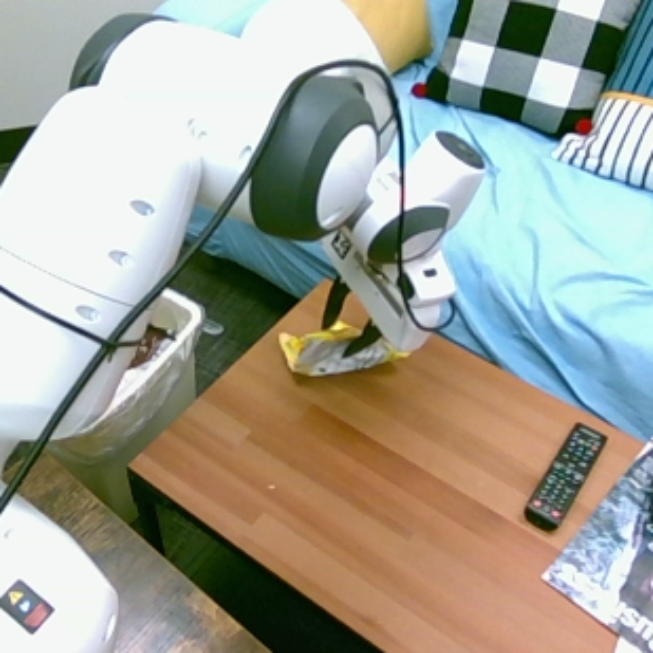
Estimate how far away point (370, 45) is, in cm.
57.7
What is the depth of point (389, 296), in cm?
102.5
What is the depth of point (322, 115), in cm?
47.6
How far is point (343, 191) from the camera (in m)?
0.49
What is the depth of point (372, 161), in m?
0.50
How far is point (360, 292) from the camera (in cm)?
106.7
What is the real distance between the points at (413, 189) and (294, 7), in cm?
33.6
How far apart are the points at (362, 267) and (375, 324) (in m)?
0.07
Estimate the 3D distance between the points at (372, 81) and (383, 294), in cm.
47.1
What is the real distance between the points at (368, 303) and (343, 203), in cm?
57.1
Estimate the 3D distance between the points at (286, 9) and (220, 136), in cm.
14.1
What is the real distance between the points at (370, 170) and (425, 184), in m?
0.39
